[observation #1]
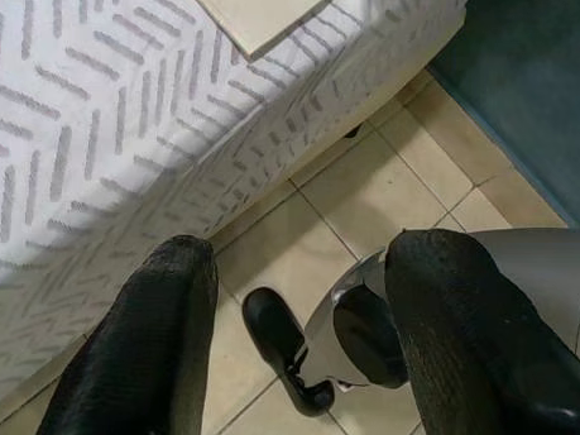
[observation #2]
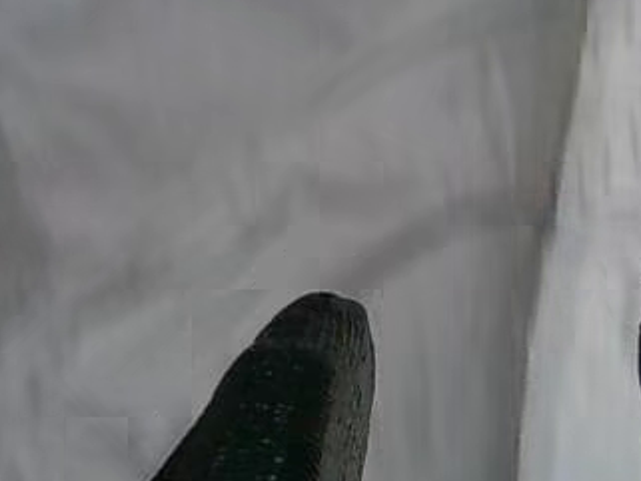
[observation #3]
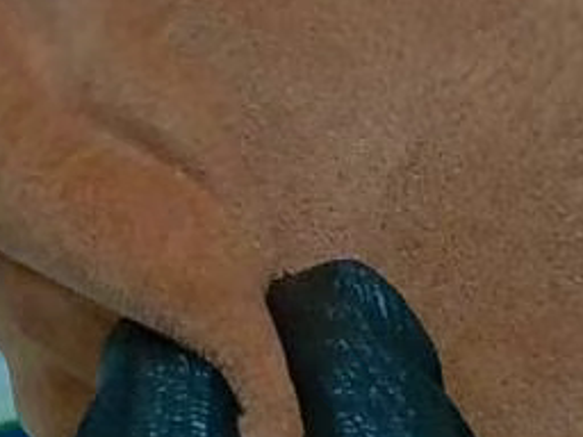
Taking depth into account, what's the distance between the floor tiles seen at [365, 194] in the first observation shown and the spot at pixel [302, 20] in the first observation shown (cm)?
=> Just about 53.0 cm.
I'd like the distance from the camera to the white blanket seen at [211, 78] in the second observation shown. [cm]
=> Roughly 49.2 cm.
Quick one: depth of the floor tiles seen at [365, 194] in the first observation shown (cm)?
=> The depth is 81.6 cm.
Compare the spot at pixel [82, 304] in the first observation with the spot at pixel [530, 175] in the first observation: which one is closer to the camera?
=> The spot at pixel [82, 304] in the first observation is closer.
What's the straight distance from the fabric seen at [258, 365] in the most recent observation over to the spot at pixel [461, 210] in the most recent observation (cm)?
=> Roughly 4.2 cm in a straight line.
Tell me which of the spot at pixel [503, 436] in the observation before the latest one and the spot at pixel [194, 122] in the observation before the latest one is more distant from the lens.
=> The spot at pixel [194, 122] in the observation before the latest one is the more distant one.
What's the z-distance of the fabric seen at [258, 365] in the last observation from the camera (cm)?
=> Roughly 7.1 cm from the viewpoint.
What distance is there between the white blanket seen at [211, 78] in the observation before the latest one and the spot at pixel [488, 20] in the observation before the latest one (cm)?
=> About 18.1 cm, straight-line.
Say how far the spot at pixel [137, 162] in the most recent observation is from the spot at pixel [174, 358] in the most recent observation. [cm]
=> Looks like 2.8 cm.
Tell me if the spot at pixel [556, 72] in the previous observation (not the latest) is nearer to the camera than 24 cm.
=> No.
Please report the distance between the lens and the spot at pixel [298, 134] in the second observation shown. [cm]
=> About 38.8 cm from the camera.
